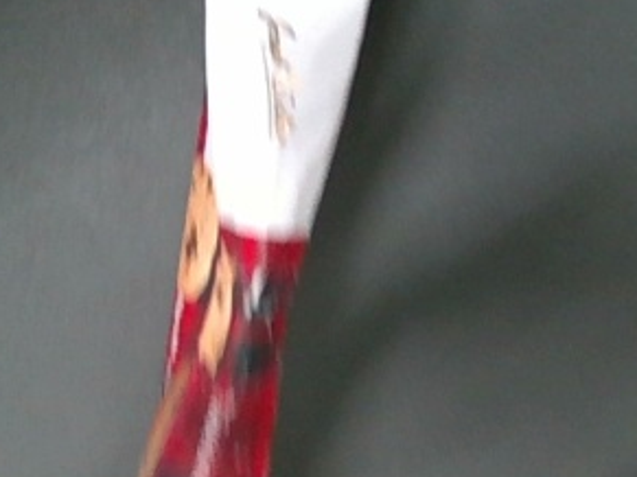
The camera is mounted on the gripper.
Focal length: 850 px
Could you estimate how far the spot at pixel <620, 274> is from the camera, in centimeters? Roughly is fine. 30 cm.
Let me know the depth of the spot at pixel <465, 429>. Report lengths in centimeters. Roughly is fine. 31 cm.
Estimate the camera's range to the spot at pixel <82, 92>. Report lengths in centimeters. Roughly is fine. 30 cm.
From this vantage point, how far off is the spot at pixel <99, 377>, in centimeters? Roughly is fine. 31 cm.
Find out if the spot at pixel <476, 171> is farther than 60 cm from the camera No.
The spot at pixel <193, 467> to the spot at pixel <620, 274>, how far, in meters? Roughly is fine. 0.17 m.
